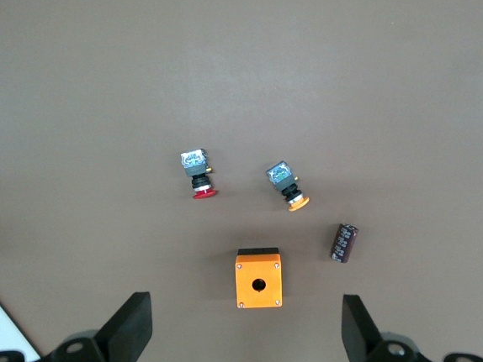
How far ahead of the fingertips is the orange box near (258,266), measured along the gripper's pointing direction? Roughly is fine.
~34 cm
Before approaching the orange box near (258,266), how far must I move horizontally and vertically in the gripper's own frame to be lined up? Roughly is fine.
left 1 cm / down 11 cm
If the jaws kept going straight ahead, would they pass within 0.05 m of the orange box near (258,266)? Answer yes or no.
no
